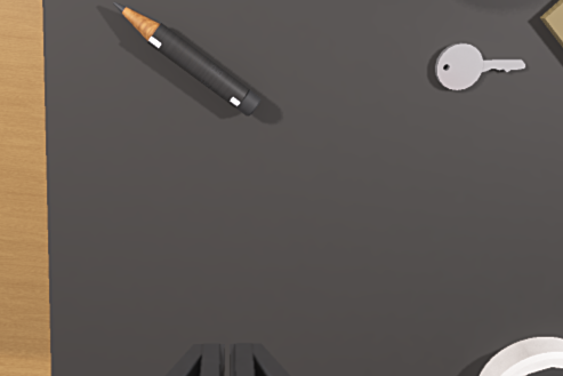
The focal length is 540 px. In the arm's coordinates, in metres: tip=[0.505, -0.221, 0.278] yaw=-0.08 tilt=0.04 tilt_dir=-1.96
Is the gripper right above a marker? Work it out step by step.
Marker: at (193, 62)
Where the gripper would land: (233, 69)
Error right in the image ≈ -0.024 m
Error up in the image ≈ 0.006 m
Image right, in the arm's axes = (cos(yaw), sin(yaw)) = (cos(-0.08), sin(-0.08)) = (0.997, -0.080)
Image up, in the arm's axes = (-sin(yaw), cos(yaw)) = (0.080, 0.997)
Move = error right · image right + error up · image up = -0.024 · (0.997, -0.080) + 0.006 · (0.080, 0.997) = (-0.023, 0.008) m
Goal = tip + move = (0.505, -0.221) + (-0.023, 0.008) = (0.482, -0.213) m
Length of the move = √((-0.023)² + 0.008²) = 0.024 m
Lined up (within 0.02 m)? 0.024 ≥ 0.02, so no
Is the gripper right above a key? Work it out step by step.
Key: at (467, 65)
Where the gripper would land: (233, 69)
Error right in the image ≈ 0.142 m
Error up in the image ≈ 0.004 m
Image right, in the arm's axes = (cos(yaw), sin(yaw)) = (cos(-0.08), sin(-0.08)) = (0.997, -0.080)
Image up, in the arm's axes = (-sin(yaw), cos(yaw)) = (0.080, 0.997)
Move = error right · image right + error up · image up = 0.142 · (0.997, -0.080) + 0.004 · (0.080, 0.997) = (0.142, -0.007) m
Goal = tip + move = (0.505, -0.221) + (0.142, -0.007) = (0.647, -0.228) m
Length of the move = √(0.142² + (-0.007)²) = 0.142 m
Lined up (within 0.02 m)? 0.142 ≥ 0.02, so no
